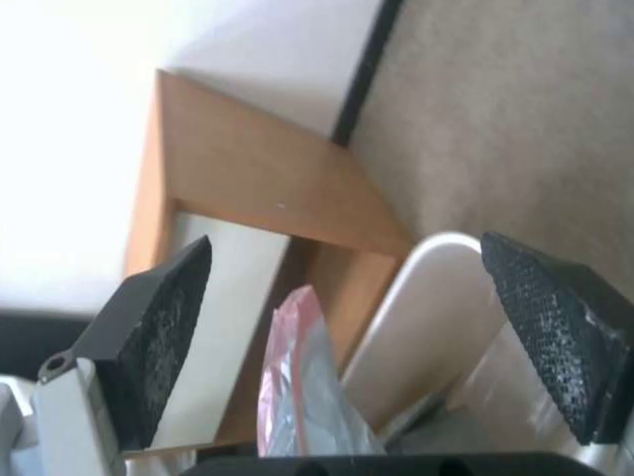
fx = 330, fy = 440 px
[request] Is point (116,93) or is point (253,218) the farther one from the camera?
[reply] point (116,93)
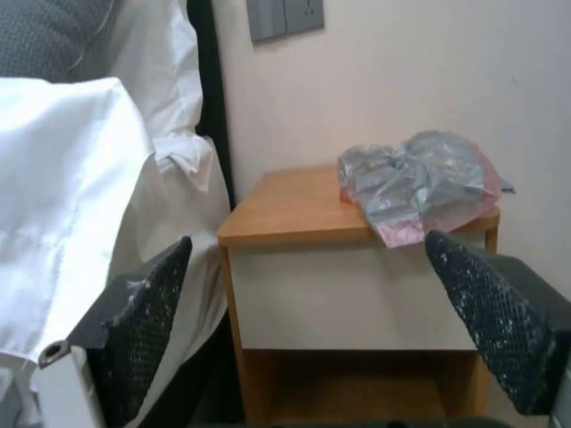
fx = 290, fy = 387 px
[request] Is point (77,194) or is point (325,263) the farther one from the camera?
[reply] point (325,263)
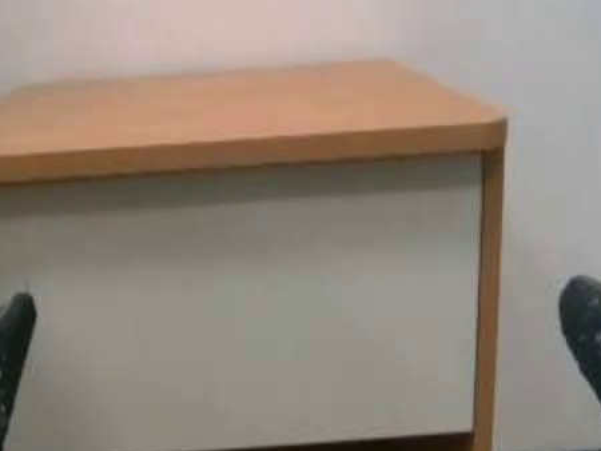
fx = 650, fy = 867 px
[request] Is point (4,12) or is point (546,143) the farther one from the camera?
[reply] point (546,143)
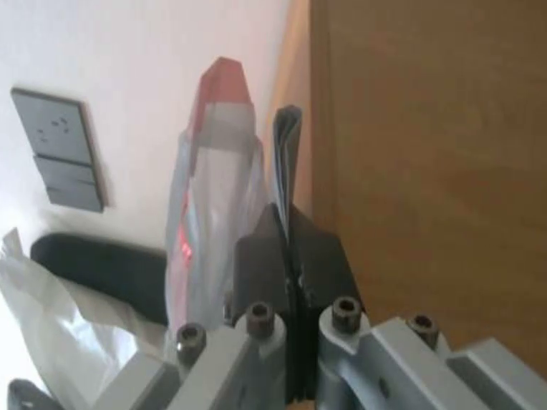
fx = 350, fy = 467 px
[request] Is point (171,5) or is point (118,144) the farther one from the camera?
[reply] point (118,144)
